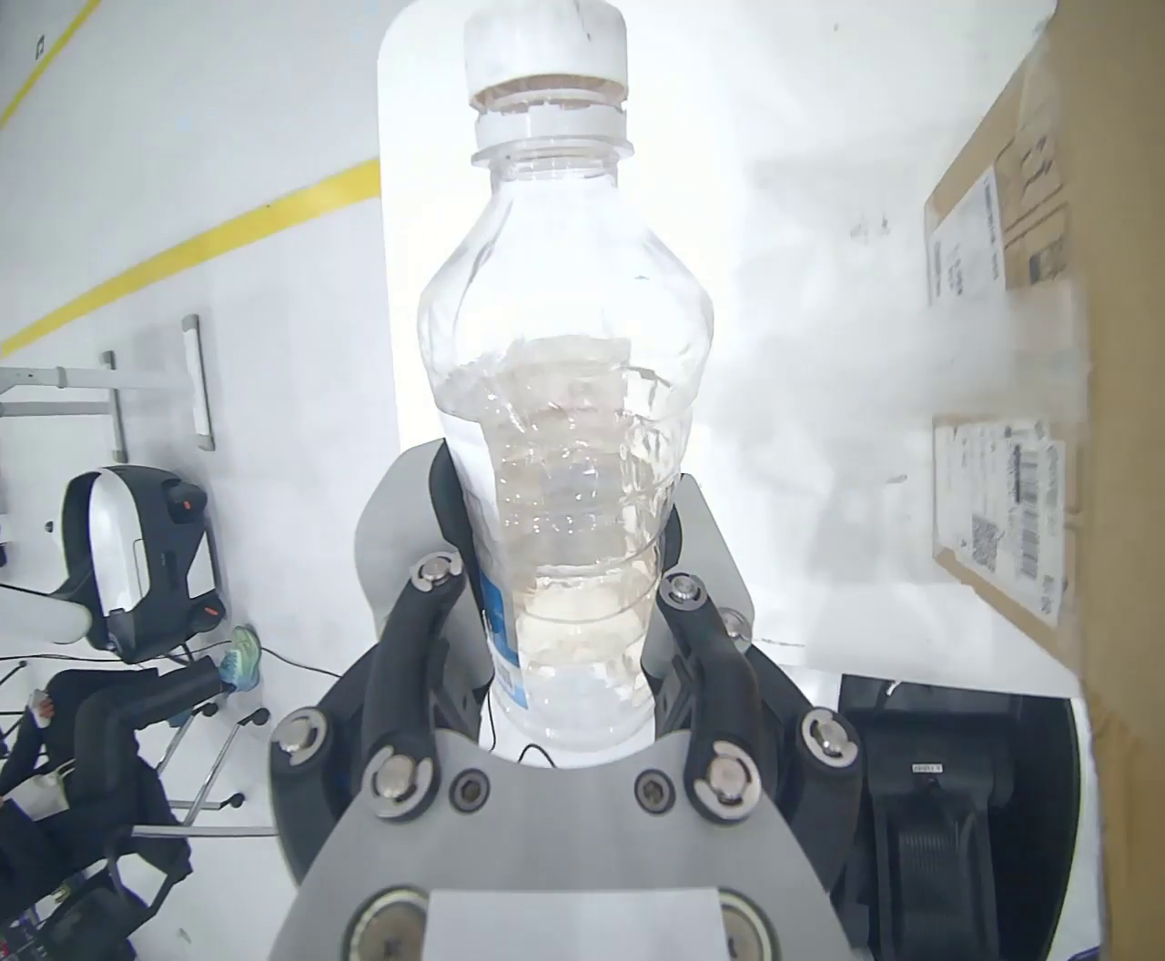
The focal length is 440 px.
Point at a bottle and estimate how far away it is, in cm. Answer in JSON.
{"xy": [564, 331], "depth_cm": 7.9}
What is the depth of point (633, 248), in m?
0.083
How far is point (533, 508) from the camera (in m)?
0.092
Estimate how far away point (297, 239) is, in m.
1.227
